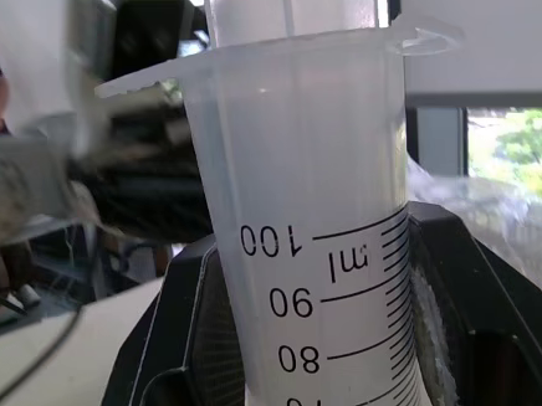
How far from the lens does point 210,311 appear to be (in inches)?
2.88

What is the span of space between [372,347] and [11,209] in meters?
0.228

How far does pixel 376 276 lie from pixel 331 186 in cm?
1.6

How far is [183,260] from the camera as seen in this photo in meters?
0.080

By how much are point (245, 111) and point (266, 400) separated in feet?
0.162

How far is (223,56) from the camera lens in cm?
7.1

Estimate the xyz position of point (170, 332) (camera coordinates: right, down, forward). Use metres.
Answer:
(-0.014, 0.018, 0.066)

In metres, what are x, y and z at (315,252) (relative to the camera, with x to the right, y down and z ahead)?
(0.007, 0.008, 0.074)

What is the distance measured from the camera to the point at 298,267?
75 mm

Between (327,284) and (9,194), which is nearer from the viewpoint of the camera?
(327,284)

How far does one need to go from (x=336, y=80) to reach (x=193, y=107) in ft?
0.071

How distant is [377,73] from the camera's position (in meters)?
0.072

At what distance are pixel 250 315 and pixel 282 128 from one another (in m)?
0.030

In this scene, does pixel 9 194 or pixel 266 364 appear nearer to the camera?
pixel 266 364

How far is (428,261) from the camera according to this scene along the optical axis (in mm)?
74

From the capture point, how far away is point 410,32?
74 mm

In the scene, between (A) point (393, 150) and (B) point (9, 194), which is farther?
(B) point (9, 194)

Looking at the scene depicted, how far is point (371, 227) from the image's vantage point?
2.92 inches

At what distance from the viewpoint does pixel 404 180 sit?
0.080 meters

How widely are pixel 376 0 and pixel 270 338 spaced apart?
0.185ft

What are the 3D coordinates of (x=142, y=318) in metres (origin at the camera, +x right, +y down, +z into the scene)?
(-0.019, 0.017, 0.071)
